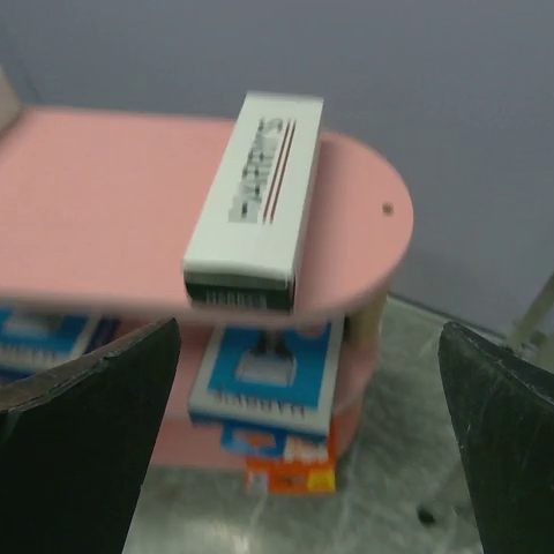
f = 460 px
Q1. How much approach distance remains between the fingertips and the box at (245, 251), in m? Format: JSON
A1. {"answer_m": 0.077}

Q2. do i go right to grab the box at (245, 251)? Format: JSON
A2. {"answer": false}

